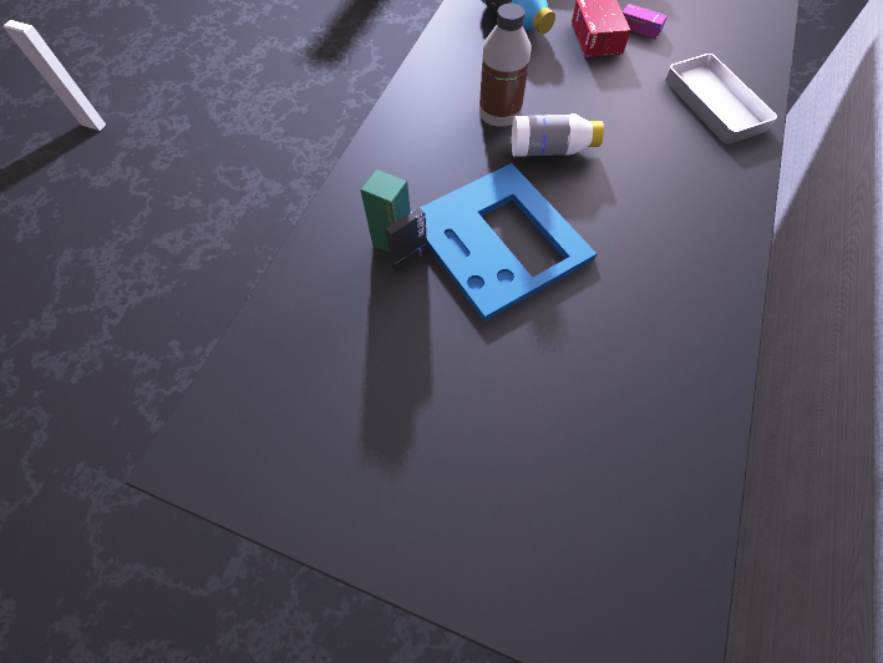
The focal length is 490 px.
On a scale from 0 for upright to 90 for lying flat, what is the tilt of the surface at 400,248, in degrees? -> Approximately 1°.
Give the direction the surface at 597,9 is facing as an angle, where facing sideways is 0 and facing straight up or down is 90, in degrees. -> Approximately 90°.
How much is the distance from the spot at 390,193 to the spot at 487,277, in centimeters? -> Approximately 13.5 cm.
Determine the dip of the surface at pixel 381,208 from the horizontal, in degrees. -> Approximately 90°.
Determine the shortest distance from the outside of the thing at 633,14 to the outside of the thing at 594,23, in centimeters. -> Approximately 1.0 cm.
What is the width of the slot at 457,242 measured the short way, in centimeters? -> Approximately 1.1 cm.
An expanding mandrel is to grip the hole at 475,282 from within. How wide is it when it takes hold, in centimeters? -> Approximately 1.9 cm.
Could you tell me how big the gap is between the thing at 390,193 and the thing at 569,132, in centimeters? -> Approximately 16.9 cm.
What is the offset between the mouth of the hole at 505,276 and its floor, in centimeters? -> Approximately 0.5 cm.
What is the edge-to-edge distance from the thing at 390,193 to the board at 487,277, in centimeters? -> Approximately 0.8 cm.
